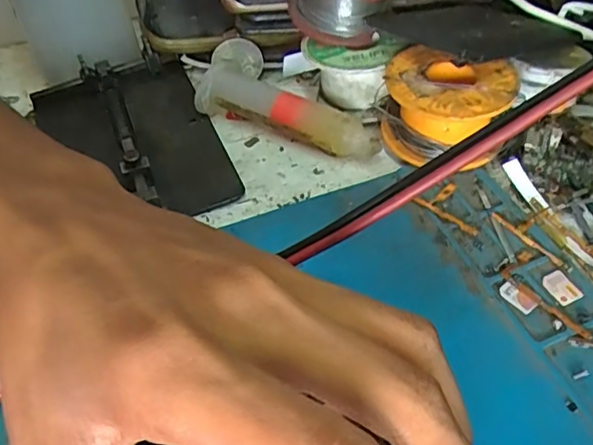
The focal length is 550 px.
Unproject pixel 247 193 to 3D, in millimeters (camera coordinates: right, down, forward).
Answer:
(-21, -12, 233)

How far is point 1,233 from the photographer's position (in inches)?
6.14

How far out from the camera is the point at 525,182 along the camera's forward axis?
0.721 ft

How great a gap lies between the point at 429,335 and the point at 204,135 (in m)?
0.166

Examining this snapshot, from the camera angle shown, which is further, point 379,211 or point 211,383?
point 379,211

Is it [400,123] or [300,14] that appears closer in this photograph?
[400,123]

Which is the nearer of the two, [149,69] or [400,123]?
[400,123]

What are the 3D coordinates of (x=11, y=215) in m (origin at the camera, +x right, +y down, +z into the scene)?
(-0.081, -0.002, 0.159)

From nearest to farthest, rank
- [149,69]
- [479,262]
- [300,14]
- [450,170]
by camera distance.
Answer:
1. [450,170]
2. [479,262]
3. [300,14]
4. [149,69]

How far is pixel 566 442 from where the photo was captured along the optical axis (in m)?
0.155

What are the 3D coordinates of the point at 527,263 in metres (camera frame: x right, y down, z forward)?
(0.083, 0.015, 0.197)

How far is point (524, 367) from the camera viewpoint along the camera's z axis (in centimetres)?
17.1

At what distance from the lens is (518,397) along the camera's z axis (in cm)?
16.3

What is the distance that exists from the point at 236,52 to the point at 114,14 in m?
0.116

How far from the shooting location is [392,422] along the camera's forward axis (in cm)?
11.8

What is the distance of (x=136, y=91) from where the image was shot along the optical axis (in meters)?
0.291

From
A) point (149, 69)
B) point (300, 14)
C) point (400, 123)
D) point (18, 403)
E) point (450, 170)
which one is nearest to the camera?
point (18, 403)

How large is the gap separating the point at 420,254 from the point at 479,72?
83 mm

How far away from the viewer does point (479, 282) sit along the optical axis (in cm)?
19.4

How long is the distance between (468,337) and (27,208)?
5.56 inches

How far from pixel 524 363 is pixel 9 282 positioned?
0.152 metres

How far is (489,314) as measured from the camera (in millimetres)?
185

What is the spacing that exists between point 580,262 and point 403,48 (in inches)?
4.53
